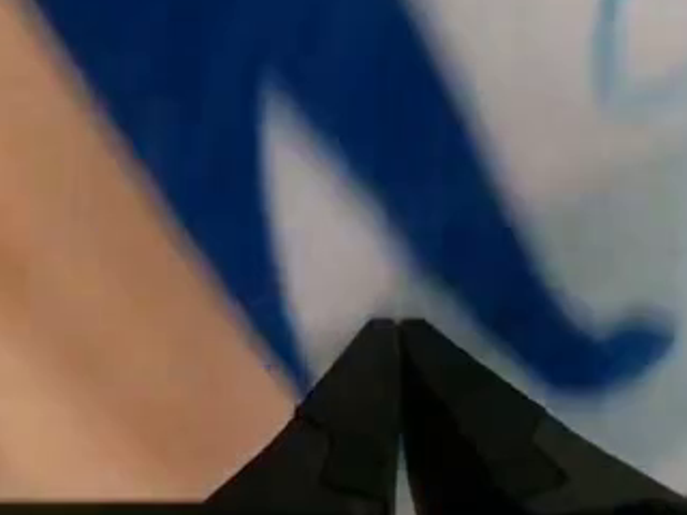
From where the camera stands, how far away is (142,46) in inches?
4.04

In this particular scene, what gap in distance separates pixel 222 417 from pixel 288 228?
0.038 metres

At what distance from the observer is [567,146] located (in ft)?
0.337

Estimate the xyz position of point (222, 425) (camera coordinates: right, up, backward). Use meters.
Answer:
(-0.022, -0.030, -0.124)

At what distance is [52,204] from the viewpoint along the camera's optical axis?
11.2 cm

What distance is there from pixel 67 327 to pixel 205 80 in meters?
0.050

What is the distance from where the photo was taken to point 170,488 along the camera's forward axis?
0.426ft

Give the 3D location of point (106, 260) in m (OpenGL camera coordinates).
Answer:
(-0.039, 0.000, -0.115)

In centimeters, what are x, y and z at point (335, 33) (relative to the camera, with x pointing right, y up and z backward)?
(-0.1, 3.3, -10.0)

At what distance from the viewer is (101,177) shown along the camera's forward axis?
0.360ft

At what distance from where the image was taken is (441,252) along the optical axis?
0.111 meters

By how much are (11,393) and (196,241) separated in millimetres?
47

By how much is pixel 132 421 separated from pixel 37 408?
18 mm

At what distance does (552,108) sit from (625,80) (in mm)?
11

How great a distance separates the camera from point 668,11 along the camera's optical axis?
0.095m

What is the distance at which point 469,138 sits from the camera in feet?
0.341

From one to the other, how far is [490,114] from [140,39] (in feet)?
0.174

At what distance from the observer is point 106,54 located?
10.3 centimetres
